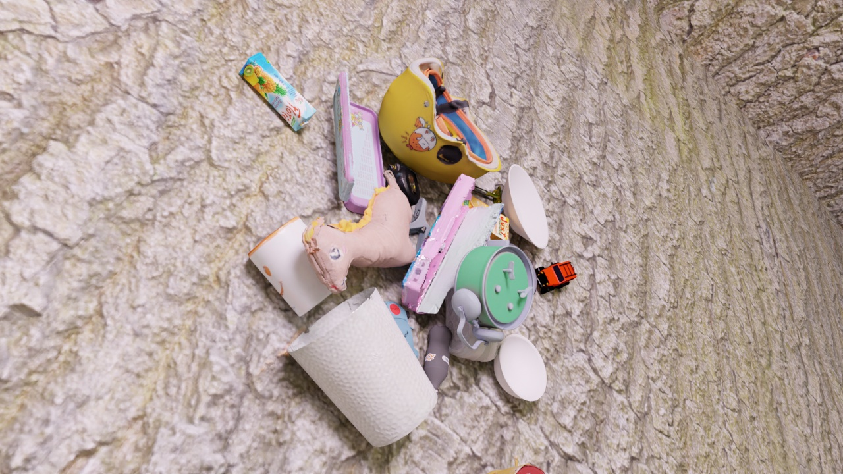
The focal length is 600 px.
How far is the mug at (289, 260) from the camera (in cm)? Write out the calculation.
Edge pixels: (270, 234), (324, 299)
True span ≈ 11.1 cm
Apparent span = sqrt((324 - 270)^2 + (299 - 234)^2) = 85 px
Depth = focal length * true span / apparent span = 600 * 11.1 / 85 = 78.4 cm
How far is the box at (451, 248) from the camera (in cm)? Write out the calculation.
Edge pixels: (474, 179), (405, 306)
True span ≈ 22.7 cm
Apparent span = sqrt((474 - 405)^2 + (306 - 179)^2) = 145 px
Depth = focal length * true span / apparent span = 600 * 22.7 / 145 = 93.9 cm
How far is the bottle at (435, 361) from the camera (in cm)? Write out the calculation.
Edge pixels: (439, 324), (435, 389)
True span ≈ 9.7 cm
Apparent span = sqrt((439 - 435)^2 + (389 - 324)^2) = 65 px
Depth = focal length * true span / apparent span = 600 * 9.7 / 65 = 89.5 cm
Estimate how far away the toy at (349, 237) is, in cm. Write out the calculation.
Edge pixels: (314, 267), (411, 208)
True span ≈ 15.6 cm
Apparent span = sqrt((411 - 314)^2 + (267 - 208)^2) = 114 px
Depth = focal length * true span / apparent span = 600 * 15.6 / 114 = 82.1 cm
